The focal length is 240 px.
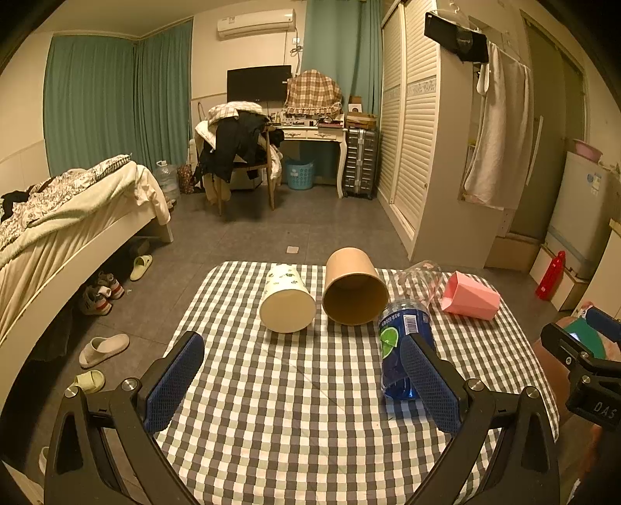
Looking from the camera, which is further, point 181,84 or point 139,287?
point 181,84

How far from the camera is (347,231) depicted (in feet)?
5.649

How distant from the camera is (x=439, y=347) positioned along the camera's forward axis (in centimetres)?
28.5

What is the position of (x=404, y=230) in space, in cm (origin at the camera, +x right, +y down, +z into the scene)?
(71.6, -24.7, 155.1)

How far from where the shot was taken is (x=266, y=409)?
0.221 metres

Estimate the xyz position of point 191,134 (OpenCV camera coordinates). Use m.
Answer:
(-1.446, -1.729, 2.566)

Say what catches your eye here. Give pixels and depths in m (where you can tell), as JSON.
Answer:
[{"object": "brown paper cup", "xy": [353, 291], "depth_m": 0.368}, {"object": "checked table", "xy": [295, 395], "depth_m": 0.237}, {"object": "white leaf-print paper cup", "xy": [287, 298], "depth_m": 0.288}, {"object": "wardrobe", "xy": [418, 147], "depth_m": 1.320}, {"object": "bed", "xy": [58, 225]}]

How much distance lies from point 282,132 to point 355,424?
6.718ft

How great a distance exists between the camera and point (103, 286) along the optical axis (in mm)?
944

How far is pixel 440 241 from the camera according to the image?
4.191 feet

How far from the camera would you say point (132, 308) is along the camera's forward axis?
3.308ft

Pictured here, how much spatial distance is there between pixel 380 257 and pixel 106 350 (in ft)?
5.201

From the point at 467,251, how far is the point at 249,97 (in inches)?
102.43

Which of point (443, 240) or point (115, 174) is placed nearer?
point (115, 174)

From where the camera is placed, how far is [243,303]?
355 millimetres

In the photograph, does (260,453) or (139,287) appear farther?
(139,287)

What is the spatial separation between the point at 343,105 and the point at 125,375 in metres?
2.869

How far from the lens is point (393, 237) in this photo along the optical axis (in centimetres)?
166.6
